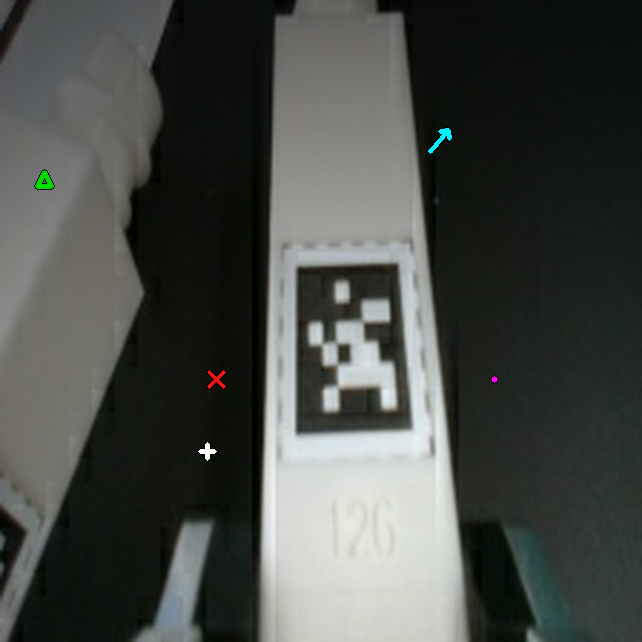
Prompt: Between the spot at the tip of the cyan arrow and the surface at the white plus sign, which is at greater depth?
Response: spot at the tip of the cyan arrow

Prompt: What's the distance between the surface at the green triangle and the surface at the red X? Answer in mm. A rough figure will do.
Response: 44

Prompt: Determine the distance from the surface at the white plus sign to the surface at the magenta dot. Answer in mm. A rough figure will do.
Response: 71

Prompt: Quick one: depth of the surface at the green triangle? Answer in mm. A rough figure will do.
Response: 95

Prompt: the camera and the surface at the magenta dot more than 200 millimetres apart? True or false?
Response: false

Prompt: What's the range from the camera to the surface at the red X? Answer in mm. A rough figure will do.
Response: 114

